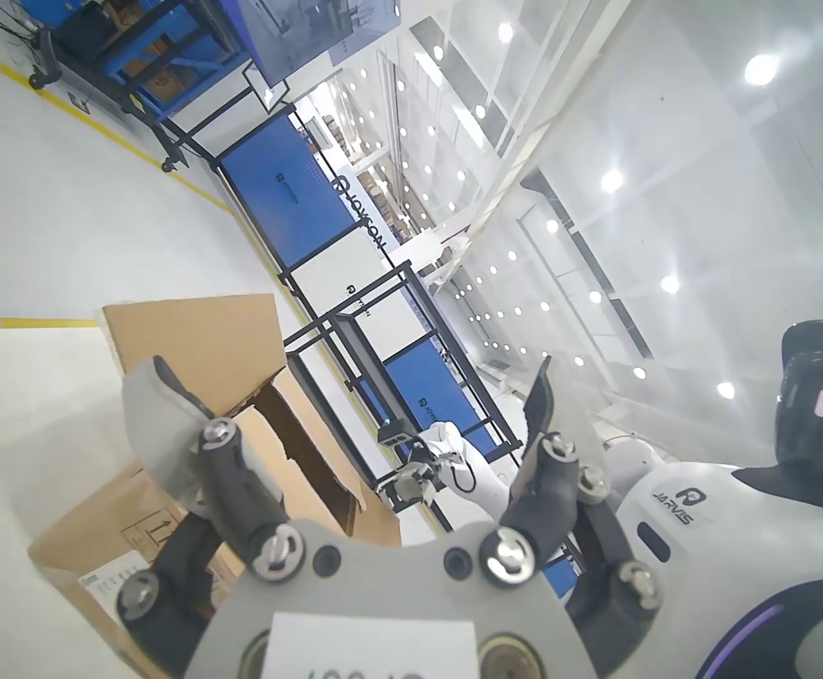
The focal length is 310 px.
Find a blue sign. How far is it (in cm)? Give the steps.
Pixel: (298, 211)
Edge pixels: (251, 135), (321, 245)
Size in pixels = sqrt((321 - 251)**2 + (245 - 135)**2) = 130 px
Actual size ~ 139.4 cm
Depth = focal length * actual size / size in pixels = 310 * 139.4 / 130 = 332.4 cm
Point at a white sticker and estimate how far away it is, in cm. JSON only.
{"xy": [307, 647], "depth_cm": 4.5}
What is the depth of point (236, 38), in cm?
193.2
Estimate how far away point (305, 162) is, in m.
3.15
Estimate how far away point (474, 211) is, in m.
5.64
